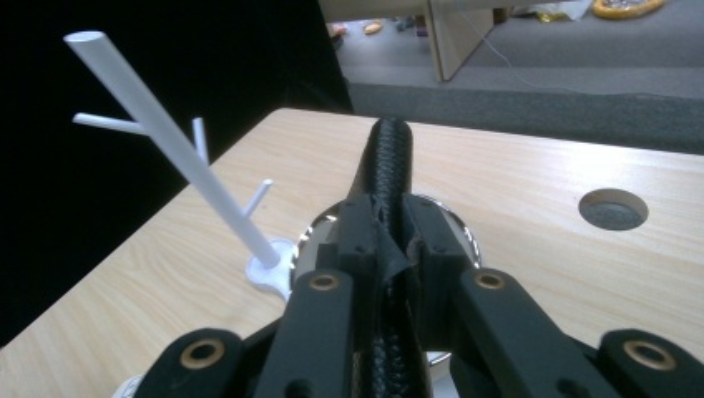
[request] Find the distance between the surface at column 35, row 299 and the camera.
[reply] 68.0 centimetres
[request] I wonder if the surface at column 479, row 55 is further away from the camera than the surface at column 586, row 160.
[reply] yes
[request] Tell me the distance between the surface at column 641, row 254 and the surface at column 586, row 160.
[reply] 11.8 centimetres
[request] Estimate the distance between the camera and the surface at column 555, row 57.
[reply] 208.4 centimetres
